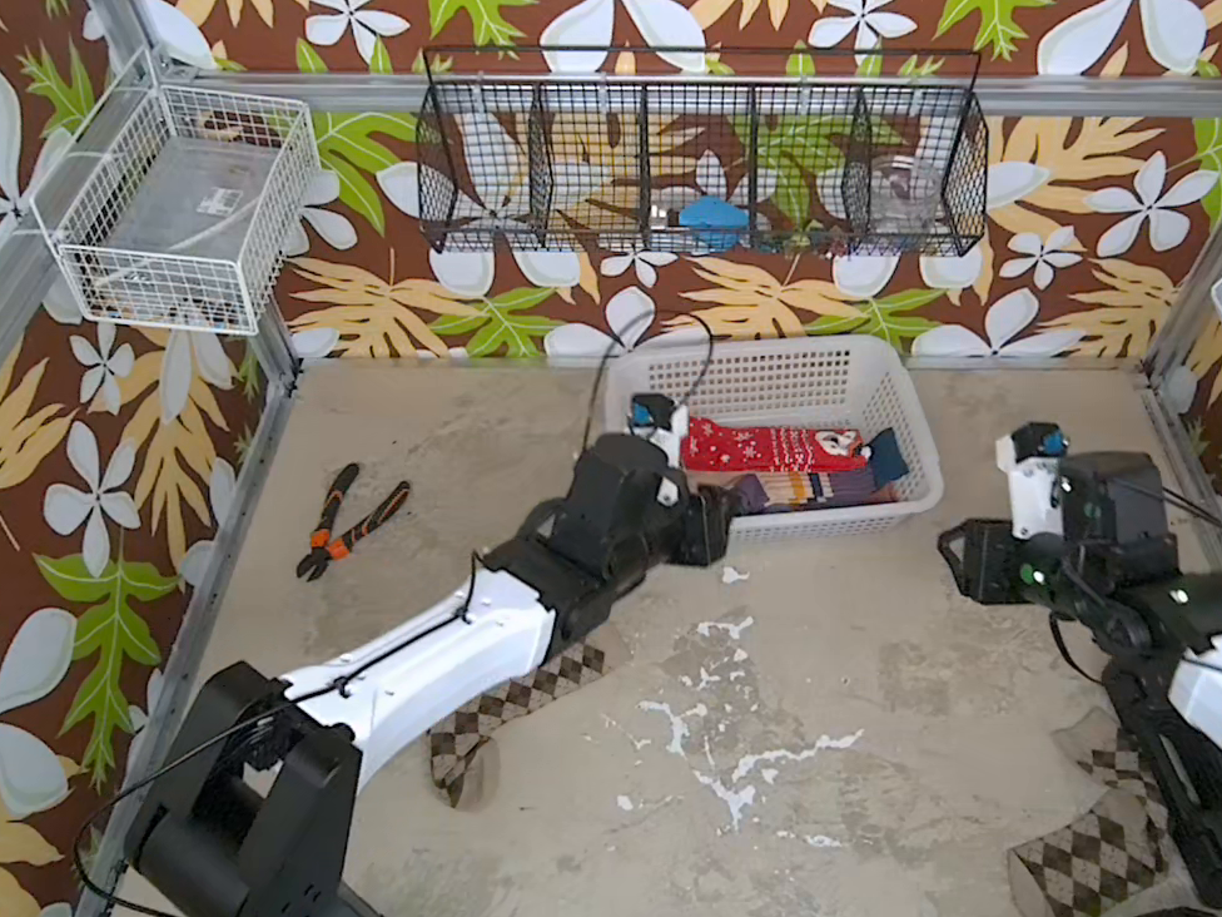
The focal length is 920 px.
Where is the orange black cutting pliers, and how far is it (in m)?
(322, 546), 1.034 m
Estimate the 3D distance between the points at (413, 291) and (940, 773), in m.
0.843
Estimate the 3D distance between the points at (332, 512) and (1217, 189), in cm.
109.3
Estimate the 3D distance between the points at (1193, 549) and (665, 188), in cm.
73.0
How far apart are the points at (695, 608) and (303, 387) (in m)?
0.608
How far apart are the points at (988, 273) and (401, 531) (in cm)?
78.8
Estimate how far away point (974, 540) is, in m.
0.736
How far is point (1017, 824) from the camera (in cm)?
85.9
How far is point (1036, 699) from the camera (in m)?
0.941
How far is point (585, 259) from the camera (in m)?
1.143
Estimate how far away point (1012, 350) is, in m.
1.261
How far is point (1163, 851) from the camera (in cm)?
82.5
